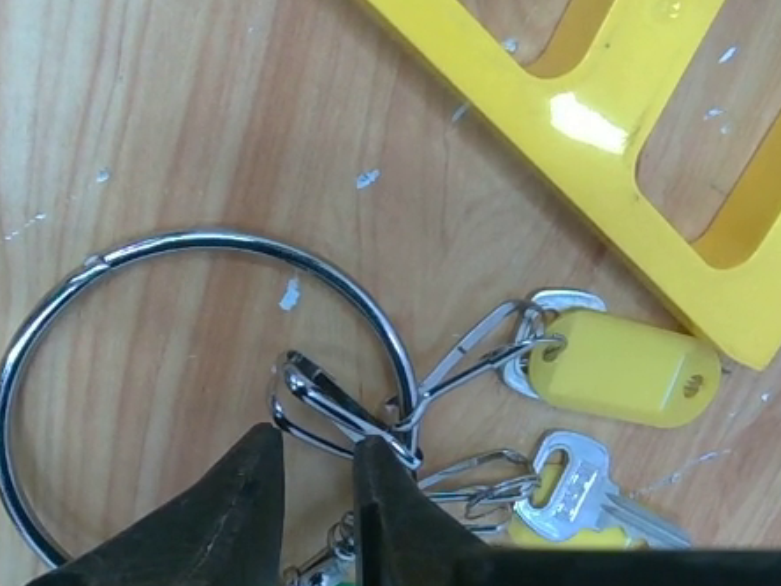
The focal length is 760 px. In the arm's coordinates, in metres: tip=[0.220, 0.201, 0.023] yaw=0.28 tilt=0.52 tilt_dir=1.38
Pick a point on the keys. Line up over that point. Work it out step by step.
Keys: pixel (567, 486)
Going straight down, the gripper lands at: (306, 423)
Offset right in the picture ≈ 0.059 m
Offset up in the picture ≈ -0.022 m
Picture right, in the arm's axes = (cos(yaw), sin(yaw)) = (cos(0.28), sin(0.28)) = (0.961, 0.276)
Picture up, in the arm's axes = (-sin(yaw), cos(yaw)) = (-0.276, 0.961)
Move = offset right * picture right + offset up * picture up = 0.059 * (0.961, 0.276) + (-0.022) * (-0.276, 0.961) = (0.063, -0.005) m
New position = tip + move = (0.220, 0.201) + (0.063, -0.005) = (0.283, 0.196) m
Length of the move = sqrt(0.063^2 + (-0.005)^2) = 0.063 m
Already lined up (within 0.02 m)? 0.063 >= 0.02, so no
